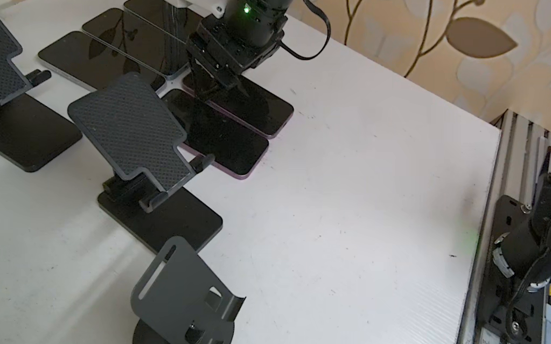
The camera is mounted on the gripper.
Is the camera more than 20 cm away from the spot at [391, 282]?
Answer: yes
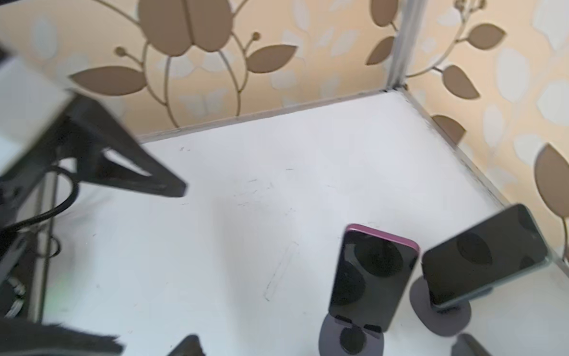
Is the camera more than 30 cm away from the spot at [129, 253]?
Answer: yes
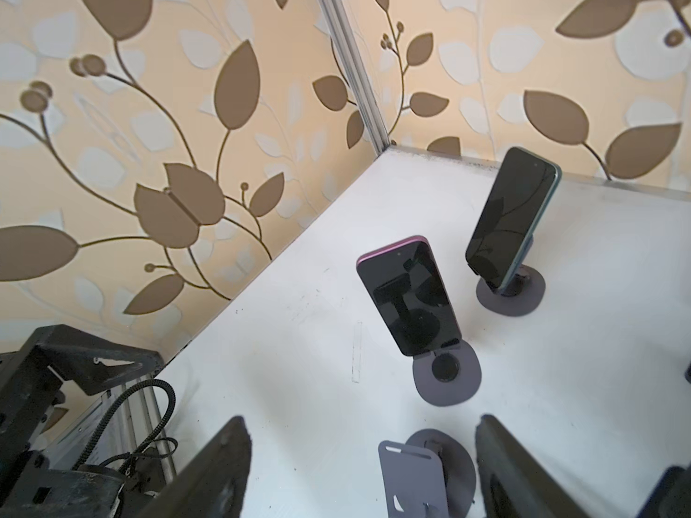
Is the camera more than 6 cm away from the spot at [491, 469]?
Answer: yes
